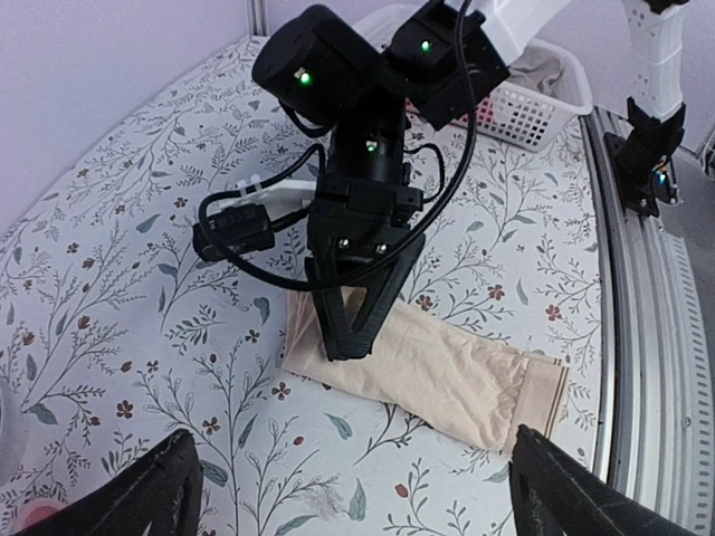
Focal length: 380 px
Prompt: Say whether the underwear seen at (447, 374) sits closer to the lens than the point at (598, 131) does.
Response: Yes.

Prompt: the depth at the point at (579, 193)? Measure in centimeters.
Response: The depth is 44.6 cm.

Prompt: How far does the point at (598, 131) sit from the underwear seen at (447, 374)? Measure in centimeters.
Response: ~55.5 cm

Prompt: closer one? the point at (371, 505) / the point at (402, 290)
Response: It looks like the point at (371, 505) is nearer.

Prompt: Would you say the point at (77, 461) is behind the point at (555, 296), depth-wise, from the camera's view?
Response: No.

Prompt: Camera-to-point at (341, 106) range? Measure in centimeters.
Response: That's 23.4 cm.

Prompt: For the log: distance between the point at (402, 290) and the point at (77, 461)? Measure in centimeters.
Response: About 32.6 cm, straight-line.

